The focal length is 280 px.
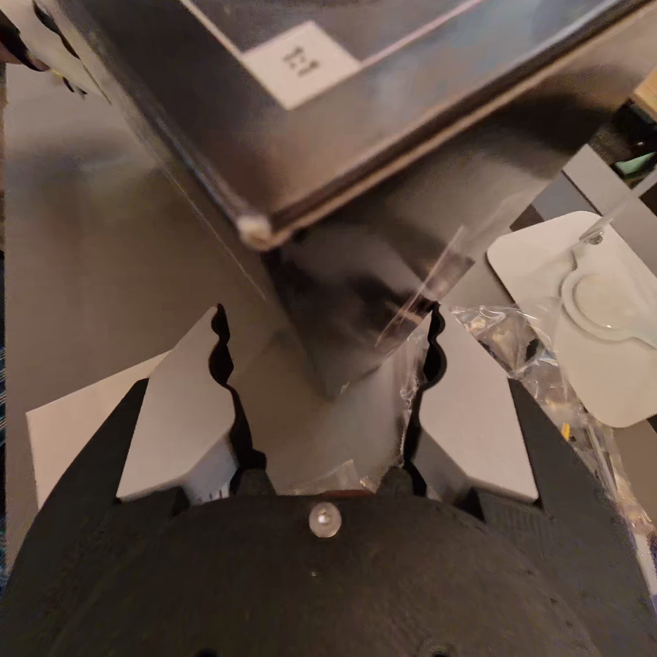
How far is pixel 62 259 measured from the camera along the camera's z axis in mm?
319

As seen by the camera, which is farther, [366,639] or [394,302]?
[394,302]

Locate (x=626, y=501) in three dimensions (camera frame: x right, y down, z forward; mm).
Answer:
(261, 151, 242)

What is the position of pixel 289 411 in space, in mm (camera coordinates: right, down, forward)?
(-38, 80, 266)

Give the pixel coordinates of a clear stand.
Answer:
(586,320)

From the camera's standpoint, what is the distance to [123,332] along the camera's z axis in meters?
0.29

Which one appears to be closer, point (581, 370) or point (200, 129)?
point (200, 129)

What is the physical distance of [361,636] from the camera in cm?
3.8

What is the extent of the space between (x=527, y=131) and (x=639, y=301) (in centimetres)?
38.6

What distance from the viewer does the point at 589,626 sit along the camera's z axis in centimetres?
4.1

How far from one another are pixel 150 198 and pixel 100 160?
0.10 metres

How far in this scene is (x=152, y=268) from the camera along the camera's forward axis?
0.32 meters

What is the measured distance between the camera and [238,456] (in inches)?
2.85

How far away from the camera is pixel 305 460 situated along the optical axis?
25.2cm

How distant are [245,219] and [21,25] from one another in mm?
362

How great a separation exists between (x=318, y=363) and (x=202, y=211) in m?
0.07

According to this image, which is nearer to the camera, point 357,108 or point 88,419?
point 357,108

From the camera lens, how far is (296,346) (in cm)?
28.6
